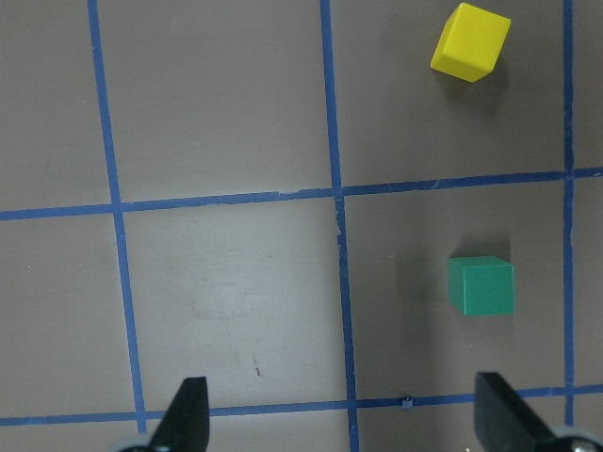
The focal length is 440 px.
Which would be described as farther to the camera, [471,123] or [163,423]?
[471,123]

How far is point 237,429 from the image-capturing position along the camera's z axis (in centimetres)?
51.8

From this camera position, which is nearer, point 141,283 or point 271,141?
point 271,141

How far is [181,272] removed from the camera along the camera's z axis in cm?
48.6

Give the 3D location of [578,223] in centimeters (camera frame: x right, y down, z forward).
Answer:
(28.5, -0.2, 46.4)

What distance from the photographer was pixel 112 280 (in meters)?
0.490

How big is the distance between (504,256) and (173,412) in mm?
433

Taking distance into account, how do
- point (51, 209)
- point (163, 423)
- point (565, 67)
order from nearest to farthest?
point (163, 423)
point (565, 67)
point (51, 209)

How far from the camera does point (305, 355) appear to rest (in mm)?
498

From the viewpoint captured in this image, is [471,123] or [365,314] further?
[365,314]

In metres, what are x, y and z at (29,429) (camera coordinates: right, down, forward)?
(-0.335, 0.246, 0.525)

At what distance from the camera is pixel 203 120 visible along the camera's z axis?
45.8cm

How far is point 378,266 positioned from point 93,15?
1.283 feet

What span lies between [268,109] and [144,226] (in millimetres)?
184

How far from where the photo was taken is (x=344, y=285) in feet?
1.589

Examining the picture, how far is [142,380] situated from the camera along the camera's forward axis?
0.509m

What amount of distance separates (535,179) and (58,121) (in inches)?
19.77

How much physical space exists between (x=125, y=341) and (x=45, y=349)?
95mm

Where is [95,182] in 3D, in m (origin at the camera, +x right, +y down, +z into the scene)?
(-0.229, -0.046, 0.472)

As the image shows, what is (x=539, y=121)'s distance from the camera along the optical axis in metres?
0.447

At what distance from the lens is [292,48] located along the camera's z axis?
0.444 meters

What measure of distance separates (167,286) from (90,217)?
0.111 m

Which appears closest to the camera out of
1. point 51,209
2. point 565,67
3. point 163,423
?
point 163,423
